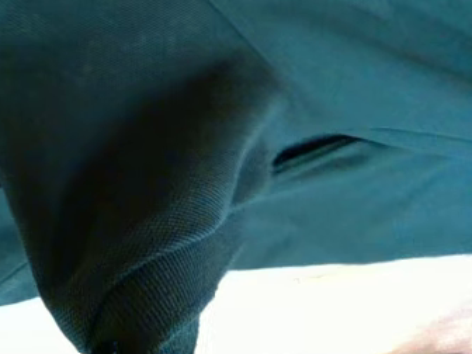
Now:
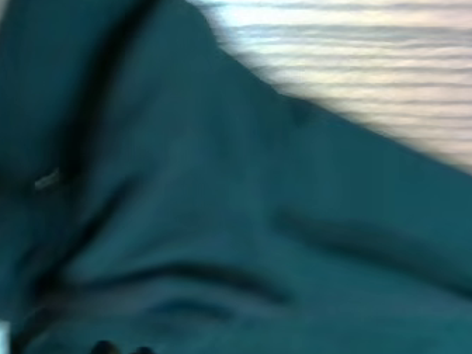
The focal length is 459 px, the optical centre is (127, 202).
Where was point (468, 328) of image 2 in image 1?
[440, 194]
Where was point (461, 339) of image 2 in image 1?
[431, 206]
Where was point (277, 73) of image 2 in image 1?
out of view
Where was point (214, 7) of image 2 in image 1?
out of view
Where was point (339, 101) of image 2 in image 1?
out of view
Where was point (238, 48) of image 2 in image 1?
out of view
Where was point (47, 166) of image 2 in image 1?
out of view
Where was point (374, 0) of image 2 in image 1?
out of view
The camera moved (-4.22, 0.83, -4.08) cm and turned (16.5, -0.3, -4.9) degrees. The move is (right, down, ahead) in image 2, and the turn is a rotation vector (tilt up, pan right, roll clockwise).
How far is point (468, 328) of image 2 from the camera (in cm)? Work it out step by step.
In image 1: (440, 194)
Lens distortion: too large to triangulate
Estimated depth ~ 35.3 cm
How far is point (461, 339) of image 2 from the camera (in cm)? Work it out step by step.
In image 1: (431, 206)
Lens distortion: too large to triangulate
Estimated depth ~ 35.6 cm
